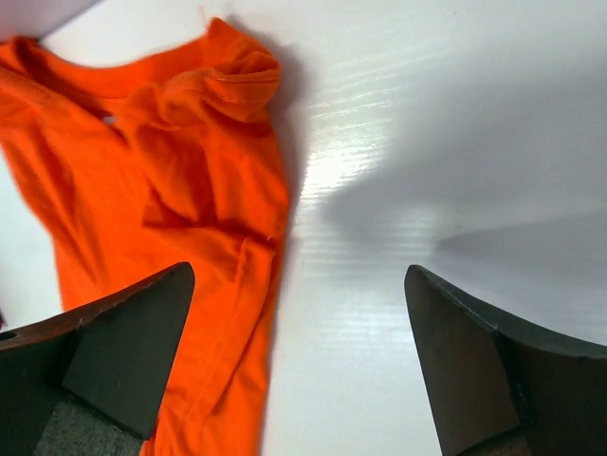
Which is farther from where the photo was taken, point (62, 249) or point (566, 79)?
point (62, 249)

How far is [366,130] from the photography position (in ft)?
0.547

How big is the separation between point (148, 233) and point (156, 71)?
91 mm

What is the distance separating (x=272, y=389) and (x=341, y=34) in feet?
0.690

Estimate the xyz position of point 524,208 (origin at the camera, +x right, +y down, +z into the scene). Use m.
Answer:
(0.084, -0.007, 0.145)

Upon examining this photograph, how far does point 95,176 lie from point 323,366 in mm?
192

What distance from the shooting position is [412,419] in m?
0.196

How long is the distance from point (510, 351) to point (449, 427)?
0.045 m

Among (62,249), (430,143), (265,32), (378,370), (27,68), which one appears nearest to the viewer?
(430,143)

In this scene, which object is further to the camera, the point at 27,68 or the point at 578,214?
the point at 27,68

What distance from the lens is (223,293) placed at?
218 mm

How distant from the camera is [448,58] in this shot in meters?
0.143

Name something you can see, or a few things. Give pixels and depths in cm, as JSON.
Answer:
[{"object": "orange t-shirt", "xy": [161, 190], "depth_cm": 19.5}]

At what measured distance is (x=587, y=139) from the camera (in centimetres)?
13.0

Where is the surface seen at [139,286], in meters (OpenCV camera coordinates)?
(-0.053, 0.019, 0.115)

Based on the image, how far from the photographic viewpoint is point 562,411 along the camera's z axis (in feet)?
0.188

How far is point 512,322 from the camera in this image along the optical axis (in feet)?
0.285

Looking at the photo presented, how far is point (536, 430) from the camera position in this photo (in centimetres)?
6.5
